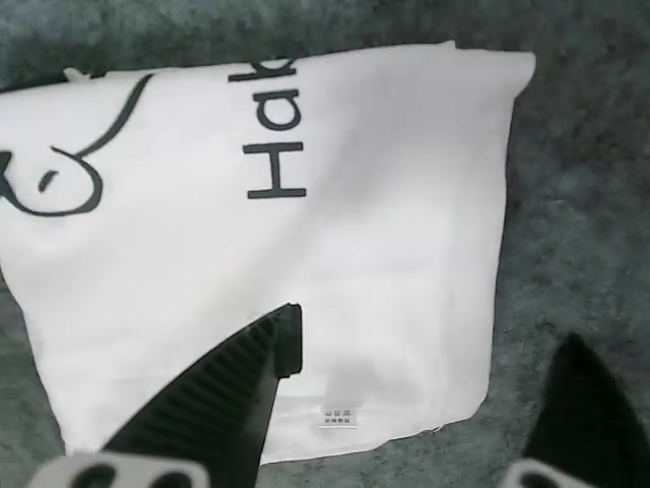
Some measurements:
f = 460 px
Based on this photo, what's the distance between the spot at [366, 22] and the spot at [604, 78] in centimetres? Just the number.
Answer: 7.9
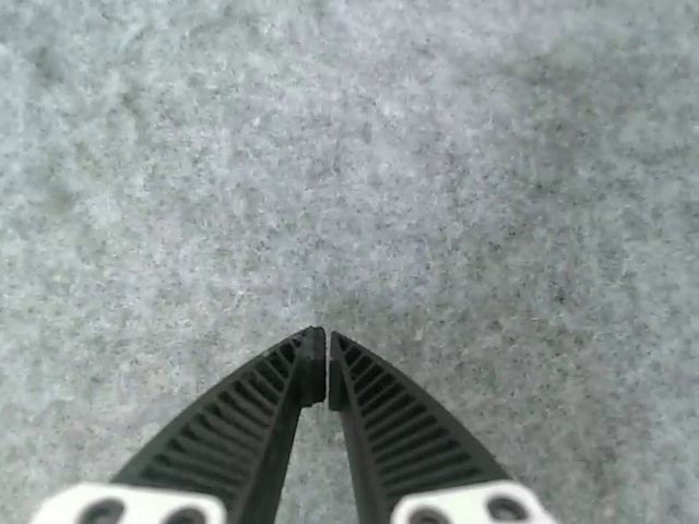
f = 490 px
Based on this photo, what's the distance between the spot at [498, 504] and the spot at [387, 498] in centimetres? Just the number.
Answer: 1.6
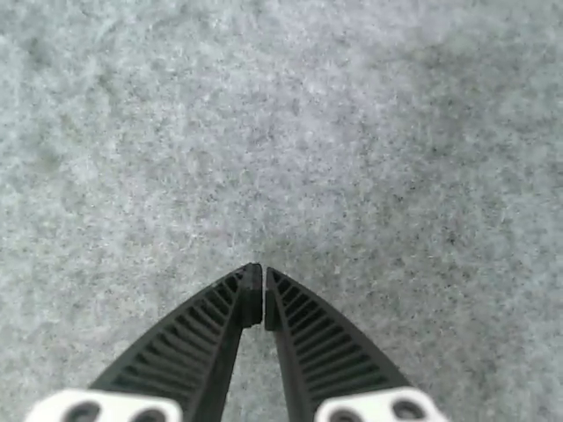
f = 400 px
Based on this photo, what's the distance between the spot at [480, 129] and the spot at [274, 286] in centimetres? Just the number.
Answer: 9.4
